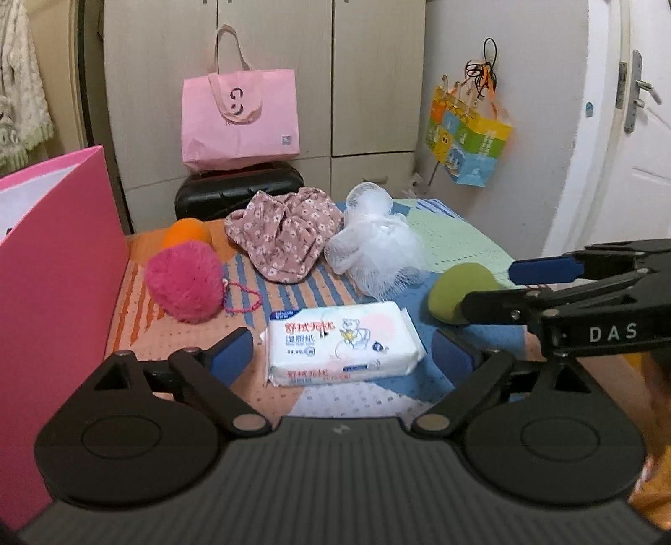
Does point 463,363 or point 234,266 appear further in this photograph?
point 234,266

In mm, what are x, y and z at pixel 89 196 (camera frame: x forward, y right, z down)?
(173, -183, -46)

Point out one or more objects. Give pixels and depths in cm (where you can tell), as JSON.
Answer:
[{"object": "white door", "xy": [629, 138]}, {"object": "tall pink box", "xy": [55, 273]}, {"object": "white mesh pouf", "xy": [373, 239]}, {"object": "pink fluffy ball", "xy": [185, 281], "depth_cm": 18.8}, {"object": "orange sponge", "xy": [187, 233], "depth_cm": 22.8}, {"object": "floral cloth", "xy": [281, 235], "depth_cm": 23.8}]

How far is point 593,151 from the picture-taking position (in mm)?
512

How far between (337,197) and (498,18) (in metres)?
0.835

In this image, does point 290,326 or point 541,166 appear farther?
point 541,166

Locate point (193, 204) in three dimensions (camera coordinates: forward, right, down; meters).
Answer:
(0.733, -0.369, -0.138)

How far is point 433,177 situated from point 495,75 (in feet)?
1.554

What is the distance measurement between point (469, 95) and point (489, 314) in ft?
2.528

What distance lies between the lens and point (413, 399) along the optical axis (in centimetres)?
15.8

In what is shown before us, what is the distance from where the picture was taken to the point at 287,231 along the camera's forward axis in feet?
0.783

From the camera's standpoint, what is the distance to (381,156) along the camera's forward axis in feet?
3.632

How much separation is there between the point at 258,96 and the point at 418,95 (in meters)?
0.602

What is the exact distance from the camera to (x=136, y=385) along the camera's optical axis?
0.067 meters

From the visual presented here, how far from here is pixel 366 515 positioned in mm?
36

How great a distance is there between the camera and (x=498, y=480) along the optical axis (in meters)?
0.040

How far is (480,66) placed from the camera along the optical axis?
2.198ft

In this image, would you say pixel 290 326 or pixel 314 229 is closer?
pixel 290 326
